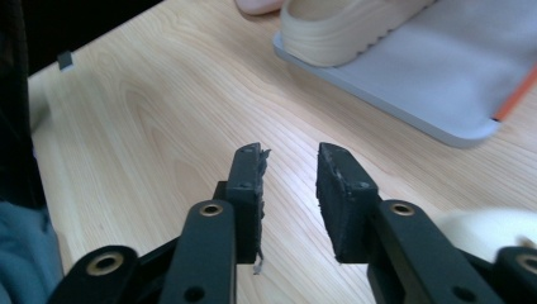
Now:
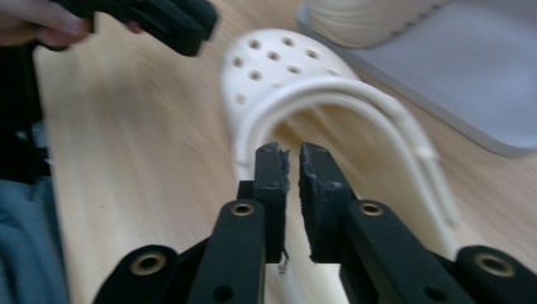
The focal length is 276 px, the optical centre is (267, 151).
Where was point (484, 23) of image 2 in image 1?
[431, 42]
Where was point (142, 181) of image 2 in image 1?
[139, 199]
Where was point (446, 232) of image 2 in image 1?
hidden
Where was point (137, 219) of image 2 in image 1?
[137, 235]
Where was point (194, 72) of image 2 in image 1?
[182, 97]
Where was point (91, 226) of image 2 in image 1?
[90, 246]
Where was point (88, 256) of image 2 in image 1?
hidden
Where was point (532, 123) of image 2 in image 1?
[477, 119]
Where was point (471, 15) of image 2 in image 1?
[420, 36]
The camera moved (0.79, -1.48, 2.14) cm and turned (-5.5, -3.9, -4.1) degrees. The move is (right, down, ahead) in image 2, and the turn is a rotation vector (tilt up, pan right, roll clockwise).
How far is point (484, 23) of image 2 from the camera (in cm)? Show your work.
Same point in image 1: (431, 42)
Lens distortion: small
With the camera's turn undone = (431, 42) rotated by (5.5, 3.9, 4.1) degrees = (475, 18)
Parallax in x = 475 - 484 = -9 px, too small to triangulate
Depth by eye: about 23.1 cm
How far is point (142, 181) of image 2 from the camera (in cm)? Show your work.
Same point in image 1: (139, 199)
Lens distortion: small
With the camera's turn undone = (139, 199) rotated by (5.5, 3.9, 4.1) degrees = (160, 163)
Parallax in x = 160 - 142 = 18 px
Pixels from centre = 160 - 267 = -107 px
Depth = (focal length * move right - pixels from centre * move ahead) / parallax = (276 * 0.79 - (-107) * 2.14) / 18 = (218.04 - (-228.98)) / 18 = 447.02 / 18 = 24.8 cm
